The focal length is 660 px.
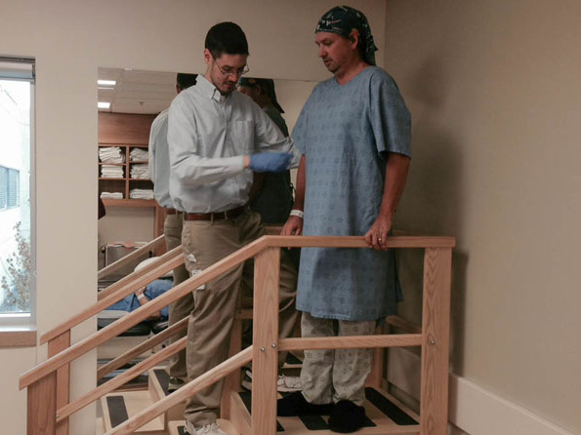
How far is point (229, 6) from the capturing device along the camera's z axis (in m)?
3.08

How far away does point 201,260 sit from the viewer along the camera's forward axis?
2613mm

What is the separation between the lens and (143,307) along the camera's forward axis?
86.8 inches

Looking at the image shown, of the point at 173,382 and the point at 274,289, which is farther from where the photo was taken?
the point at 173,382

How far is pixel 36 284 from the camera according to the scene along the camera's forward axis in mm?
2984

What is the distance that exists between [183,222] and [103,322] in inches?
25.3

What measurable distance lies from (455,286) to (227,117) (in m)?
1.15

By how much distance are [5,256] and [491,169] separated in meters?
2.26

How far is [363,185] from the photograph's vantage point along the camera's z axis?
2.43 meters

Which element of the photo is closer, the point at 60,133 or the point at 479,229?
the point at 479,229

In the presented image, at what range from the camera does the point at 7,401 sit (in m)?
2.95

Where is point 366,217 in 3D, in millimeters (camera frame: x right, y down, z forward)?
(282, 2, 2436)

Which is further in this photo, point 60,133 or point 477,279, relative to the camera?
point 60,133

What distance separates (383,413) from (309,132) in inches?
45.6

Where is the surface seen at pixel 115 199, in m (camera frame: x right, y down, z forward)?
(-0.81, -0.08, 3.00)

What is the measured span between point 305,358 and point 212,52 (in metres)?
1.26

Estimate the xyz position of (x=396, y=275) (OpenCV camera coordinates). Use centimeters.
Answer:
(41, 23, 256)

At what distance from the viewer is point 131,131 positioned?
2962 millimetres

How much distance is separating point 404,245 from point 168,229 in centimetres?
120

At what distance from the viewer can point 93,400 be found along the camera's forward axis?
7.70ft

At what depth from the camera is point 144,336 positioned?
3.09 m
